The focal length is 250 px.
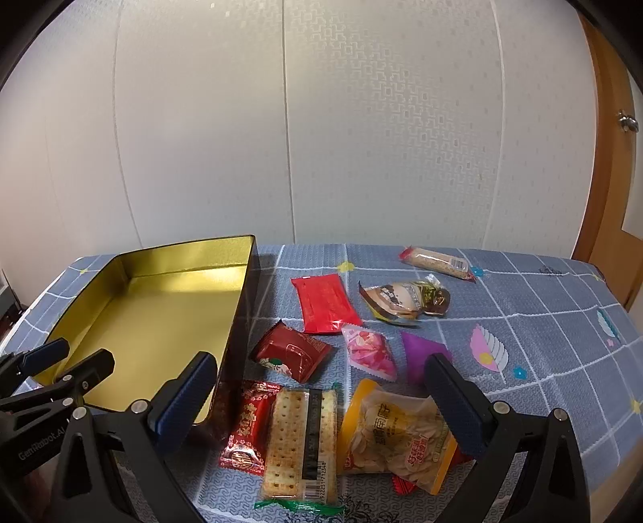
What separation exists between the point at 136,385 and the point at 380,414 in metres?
0.23

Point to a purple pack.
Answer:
(422,354)

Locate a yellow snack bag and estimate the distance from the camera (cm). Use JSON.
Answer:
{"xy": [396, 435], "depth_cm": 12.6}

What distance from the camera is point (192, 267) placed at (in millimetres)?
358

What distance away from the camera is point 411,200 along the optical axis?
0.40 metres

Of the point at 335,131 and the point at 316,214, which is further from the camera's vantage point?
the point at 316,214

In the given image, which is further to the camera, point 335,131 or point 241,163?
point 241,163

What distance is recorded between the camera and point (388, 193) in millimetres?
399

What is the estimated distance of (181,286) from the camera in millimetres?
326

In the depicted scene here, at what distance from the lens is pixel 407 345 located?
200 mm

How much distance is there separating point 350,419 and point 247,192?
0.39m

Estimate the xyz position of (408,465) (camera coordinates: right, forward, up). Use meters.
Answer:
(0.054, 0.111, -0.115)

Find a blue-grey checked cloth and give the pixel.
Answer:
(543, 322)

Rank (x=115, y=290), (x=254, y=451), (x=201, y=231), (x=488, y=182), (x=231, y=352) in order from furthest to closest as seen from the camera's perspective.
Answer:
1. (x=201, y=231)
2. (x=488, y=182)
3. (x=115, y=290)
4. (x=231, y=352)
5. (x=254, y=451)

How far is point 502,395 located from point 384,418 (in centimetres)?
13.4

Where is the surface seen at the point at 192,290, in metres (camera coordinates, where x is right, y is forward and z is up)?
(-0.182, 0.317, -0.018)

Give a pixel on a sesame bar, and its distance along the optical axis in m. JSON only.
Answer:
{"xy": [436, 260], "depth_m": 0.327}

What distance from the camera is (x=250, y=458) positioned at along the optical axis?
13.2 centimetres

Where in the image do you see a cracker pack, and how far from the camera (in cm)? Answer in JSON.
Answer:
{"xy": [302, 439], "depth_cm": 14.3}

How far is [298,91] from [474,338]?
425 mm

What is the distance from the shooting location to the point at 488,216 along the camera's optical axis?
15.68 inches

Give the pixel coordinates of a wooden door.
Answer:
(611, 193)

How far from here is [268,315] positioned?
10.86 inches
